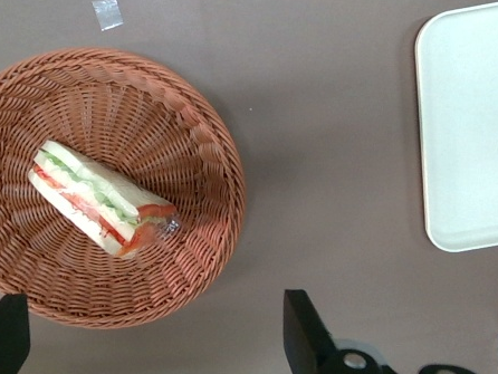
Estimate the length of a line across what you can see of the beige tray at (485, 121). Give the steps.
Actual size ~ 26.7 cm
Edge pixels: (476, 6), (476, 248)
Apparent size = 248 - 6 = 242 px
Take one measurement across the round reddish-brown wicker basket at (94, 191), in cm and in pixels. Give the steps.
Actual size ~ 27.5 cm
Edge pixels: (94, 49), (94, 327)
Apparent size = 327 - 49 = 278 px
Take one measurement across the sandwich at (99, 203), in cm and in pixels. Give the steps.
Actual size ~ 6.4 cm
Edge pixels: (84, 232), (117, 173)
Apparent size = sqrt((117 - 84)**2 + (232 - 173)**2) = 68 px
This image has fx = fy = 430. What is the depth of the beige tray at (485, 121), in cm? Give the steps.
Depth = focal length * actual size / apparent size = 430 * 26.7 / 242 = 47.4 cm
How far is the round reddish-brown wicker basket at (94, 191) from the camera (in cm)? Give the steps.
Depth = focal length * actual size / apparent size = 430 * 27.5 / 278 = 42.5 cm
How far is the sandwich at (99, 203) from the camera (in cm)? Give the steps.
Depth = focal length * actual size / apparent size = 430 * 6.4 / 68 = 40.5 cm
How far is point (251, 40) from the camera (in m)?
0.442
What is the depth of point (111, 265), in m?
0.471
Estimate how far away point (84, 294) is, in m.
0.452
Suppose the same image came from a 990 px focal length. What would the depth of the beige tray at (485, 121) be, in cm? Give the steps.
Depth = focal length * actual size / apparent size = 990 * 26.7 / 242 = 109.2 cm
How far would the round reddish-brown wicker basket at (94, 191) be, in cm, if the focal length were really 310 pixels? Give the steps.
Depth = focal length * actual size / apparent size = 310 * 27.5 / 278 = 30.7 cm
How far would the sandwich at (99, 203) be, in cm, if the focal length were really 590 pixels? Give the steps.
Depth = focal length * actual size / apparent size = 590 * 6.4 / 68 = 55.5 cm
